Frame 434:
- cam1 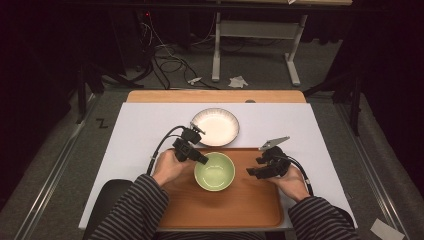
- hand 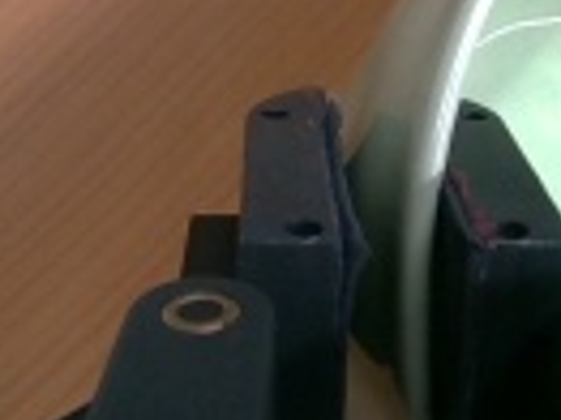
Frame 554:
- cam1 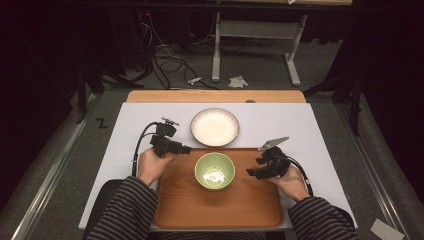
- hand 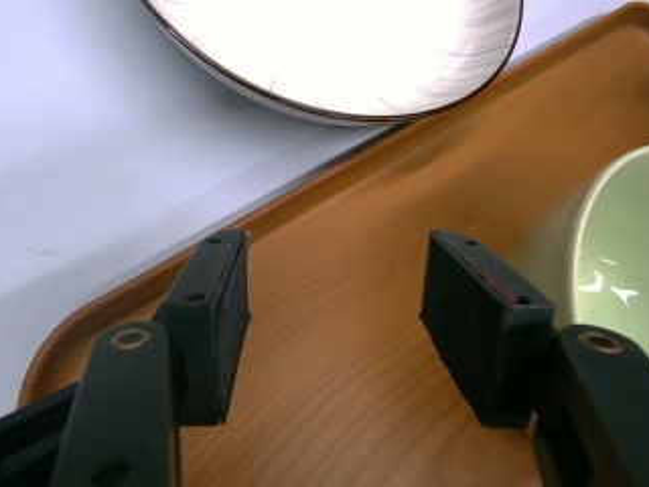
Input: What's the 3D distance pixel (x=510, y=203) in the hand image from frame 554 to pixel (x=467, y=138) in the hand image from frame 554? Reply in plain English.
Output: The distance of pixel (x=510, y=203) in the hand image from frame 554 from pixel (x=467, y=138) in the hand image from frame 554 is about 4.7 centimeters.
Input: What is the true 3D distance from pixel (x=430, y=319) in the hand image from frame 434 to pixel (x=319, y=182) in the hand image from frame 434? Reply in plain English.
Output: Between pixel (x=430, y=319) in the hand image from frame 434 and pixel (x=319, y=182) in the hand image from frame 434, the distance is 1.7 centimeters.
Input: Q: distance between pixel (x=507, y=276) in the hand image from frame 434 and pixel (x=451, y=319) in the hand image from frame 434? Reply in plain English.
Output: A string stretched from pixel (x=507, y=276) in the hand image from frame 434 to pixel (x=451, y=319) in the hand image from frame 434 would measure 0.7 centimeters.
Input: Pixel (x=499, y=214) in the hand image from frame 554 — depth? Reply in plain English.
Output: In camera coordinates, pixel (x=499, y=214) in the hand image from frame 554 has a depth of 26.4 centimeters.
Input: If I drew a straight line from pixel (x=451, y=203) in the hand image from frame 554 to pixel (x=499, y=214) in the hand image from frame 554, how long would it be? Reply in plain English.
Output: The Euclidean distance from pixel (x=451, y=203) in the hand image from frame 554 to pixel (x=499, y=214) in the hand image from frame 554 measures 3.3 centimeters.
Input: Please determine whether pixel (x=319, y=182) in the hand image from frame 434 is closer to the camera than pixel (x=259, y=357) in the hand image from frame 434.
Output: Nope.
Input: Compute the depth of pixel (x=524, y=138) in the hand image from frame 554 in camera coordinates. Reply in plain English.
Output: Seen from the camera, pixel (x=524, y=138) in the hand image from frame 554 lies at a depth of 29.0 centimeters.
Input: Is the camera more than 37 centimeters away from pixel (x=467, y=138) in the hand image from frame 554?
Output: Nope.
